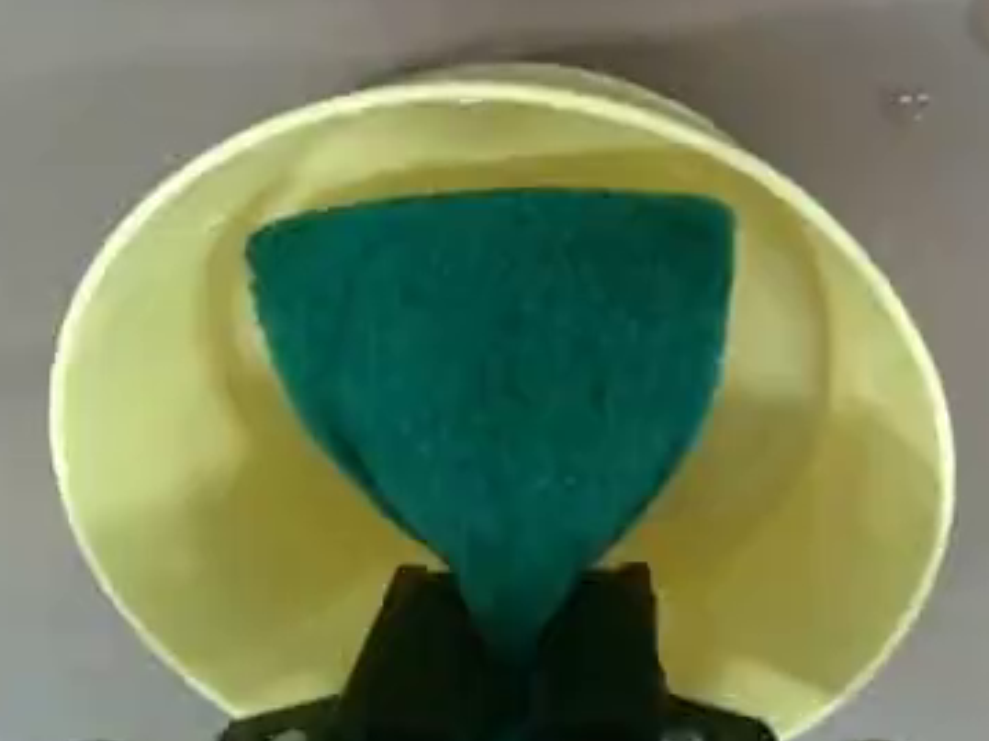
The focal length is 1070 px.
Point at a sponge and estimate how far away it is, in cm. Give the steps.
Position in the image: (497, 345)
Edges: (490, 191), (490, 643)
Apparent size = 643 - 191 = 452 px
Physical size: about 5.5 cm
Depth = focal length * physical size / apparent size = 1070 * 5.5 / 452 = 13.0 cm
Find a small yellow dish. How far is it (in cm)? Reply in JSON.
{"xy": [169, 466], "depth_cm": 15.8}
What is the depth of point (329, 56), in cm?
16.3
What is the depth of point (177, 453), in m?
0.159
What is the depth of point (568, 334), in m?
0.131
